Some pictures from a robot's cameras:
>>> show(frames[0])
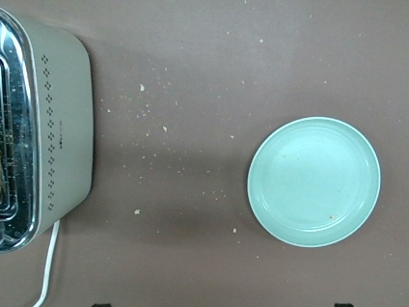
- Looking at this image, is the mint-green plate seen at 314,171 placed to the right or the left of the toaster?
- right
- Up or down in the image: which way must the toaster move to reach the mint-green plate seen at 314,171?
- down
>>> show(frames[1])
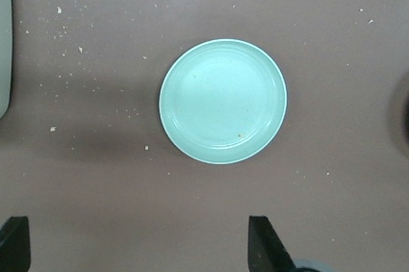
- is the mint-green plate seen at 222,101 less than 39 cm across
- yes
